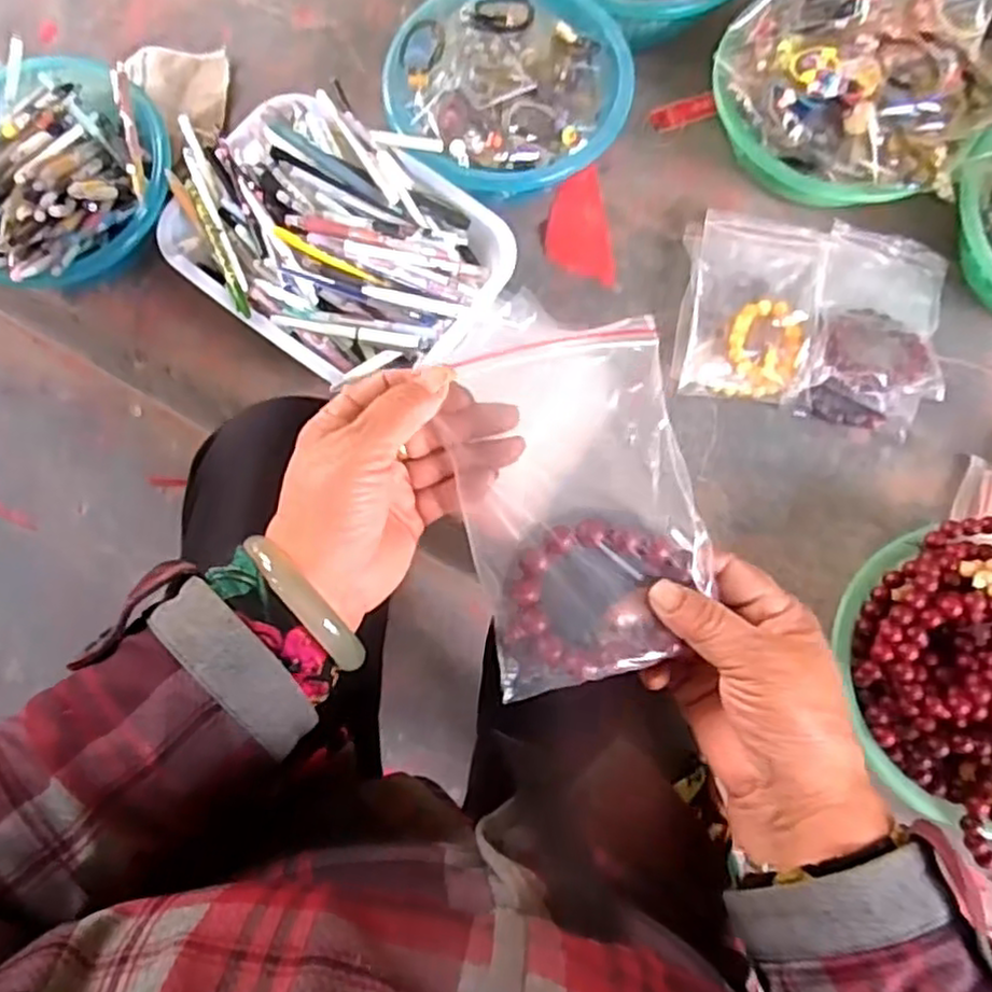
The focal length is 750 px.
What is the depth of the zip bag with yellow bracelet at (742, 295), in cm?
69.5
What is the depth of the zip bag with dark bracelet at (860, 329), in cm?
68.7
